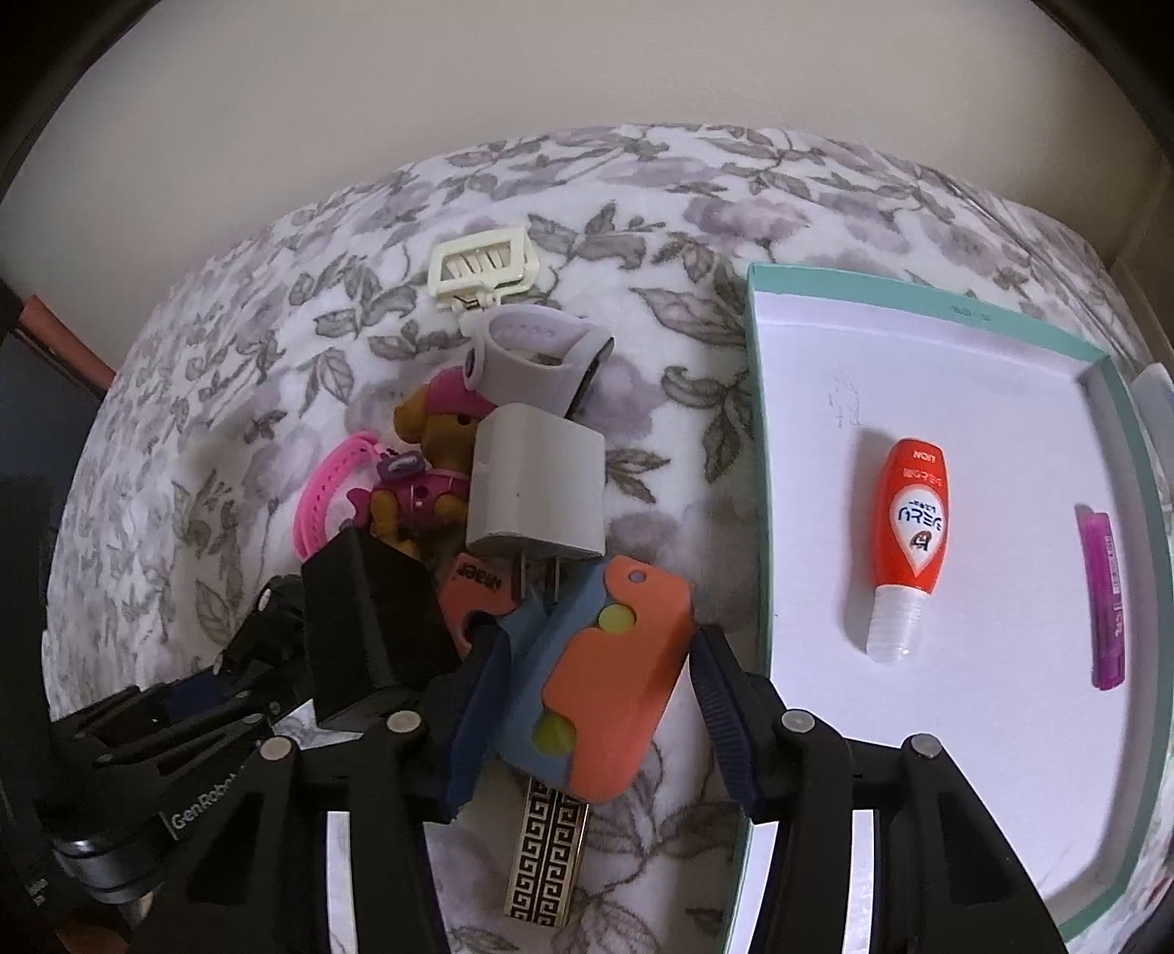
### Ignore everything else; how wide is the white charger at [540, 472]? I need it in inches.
1.7

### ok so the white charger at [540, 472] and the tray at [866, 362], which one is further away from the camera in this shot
tray

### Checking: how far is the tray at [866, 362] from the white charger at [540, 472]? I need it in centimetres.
14.3

